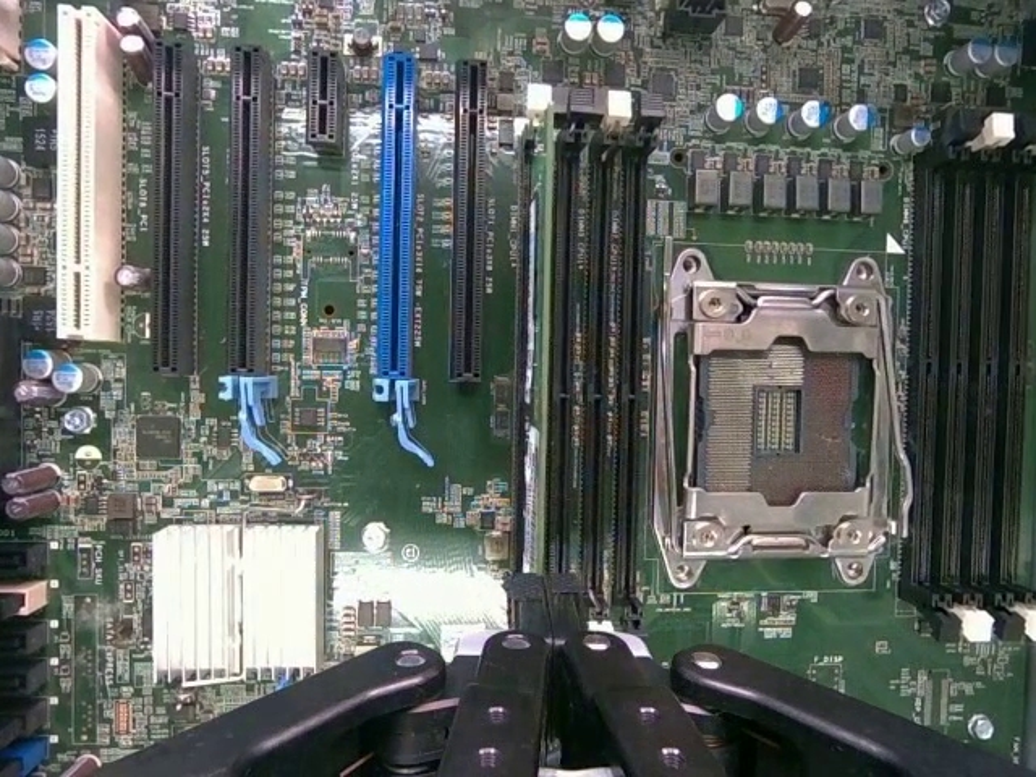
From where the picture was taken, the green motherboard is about 184 mm away.
